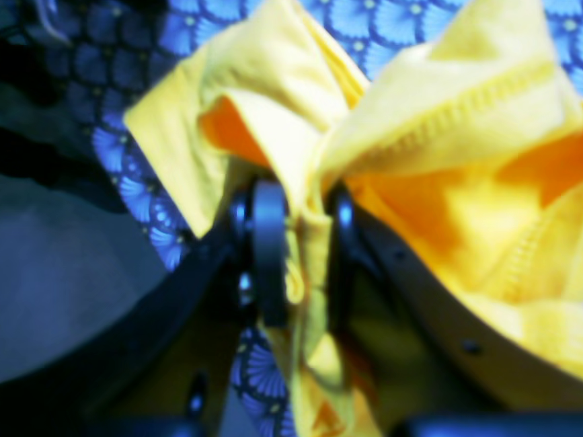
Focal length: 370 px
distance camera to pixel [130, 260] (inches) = 39.8
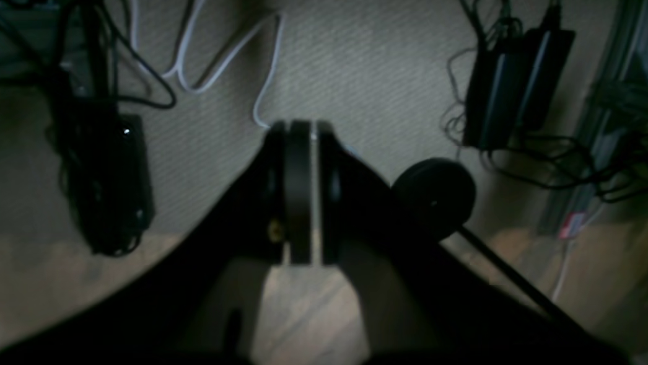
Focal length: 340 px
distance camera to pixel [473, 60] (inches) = 18.4
